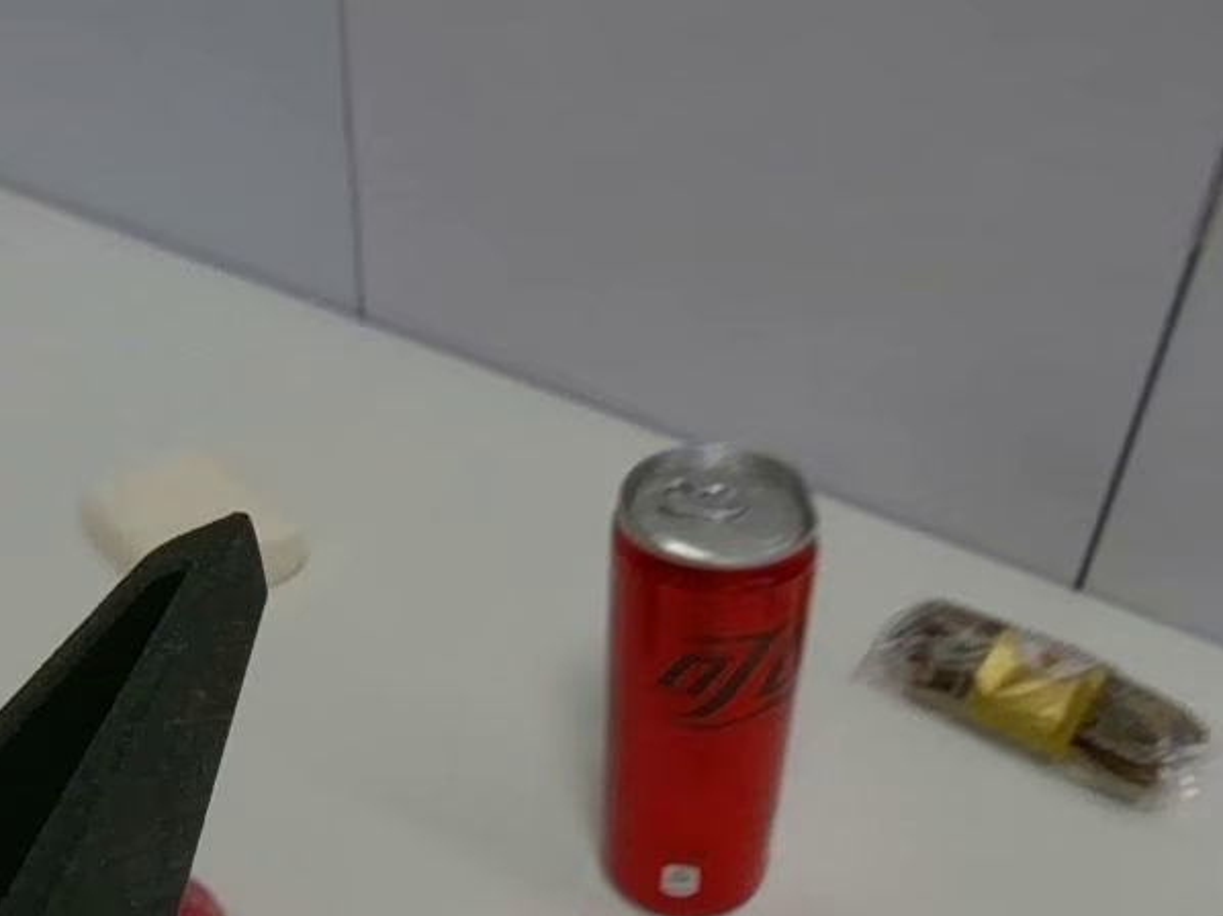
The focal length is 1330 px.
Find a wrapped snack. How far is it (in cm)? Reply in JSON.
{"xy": [1037, 698], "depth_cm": 48.8}
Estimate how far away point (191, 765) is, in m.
0.102
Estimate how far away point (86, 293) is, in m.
0.733
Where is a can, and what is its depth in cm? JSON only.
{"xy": [710, 730], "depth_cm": 36.8}
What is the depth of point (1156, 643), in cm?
55.7
